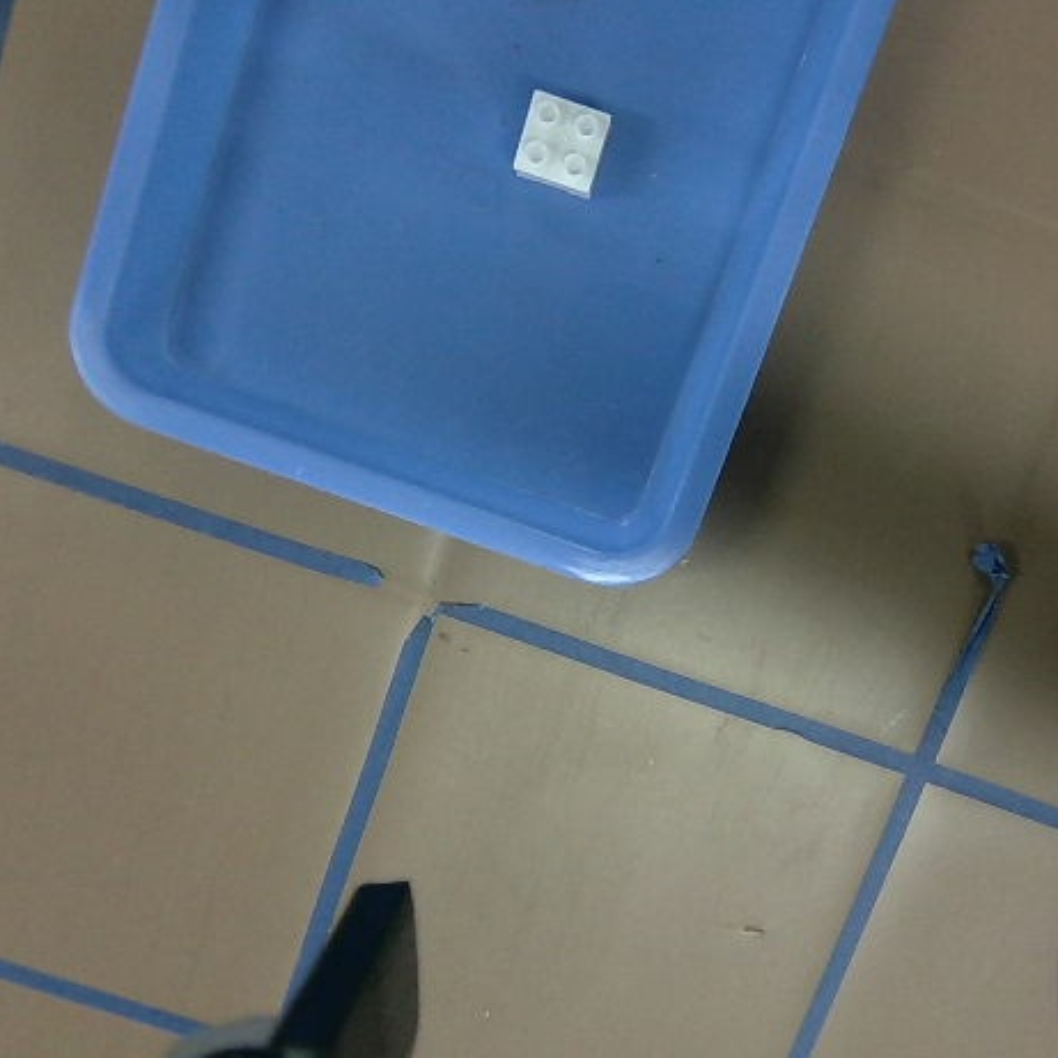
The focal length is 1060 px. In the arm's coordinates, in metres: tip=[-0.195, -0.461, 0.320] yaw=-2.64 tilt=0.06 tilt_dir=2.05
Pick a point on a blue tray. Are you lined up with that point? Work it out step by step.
Blue tray: pixel (331, 299)
Where the gripper would land: (693, 536)
Error right in the image ≈ -0.158 m
Error up in the image ≈ 0.101 m
Image right, in the arm's axes = (cos(yaw), sin(yaw)) = (cos(-2.64), sin(-2.64)) = (-0.877, -0.481)
Image up, in the arm's axes = (-sin(yaw), cos(yaw)) = (0.481, -0.877)
Move = error right * image right + error up * image up = -0.158 * (-0.877, -0.481) + 0.101 * (0.481, -0.877) = (0.187, -0.013) m
Target = tip + move = (-0.195, -0.461) + (0.187, -0.013) = (-0.008, -0.474) m
Distance to move = sqrt(0.187^2 + (-0.013)^2) = 0.187 m
Lined up (within 0.02 m)? 0.187 >= 0.02, so no
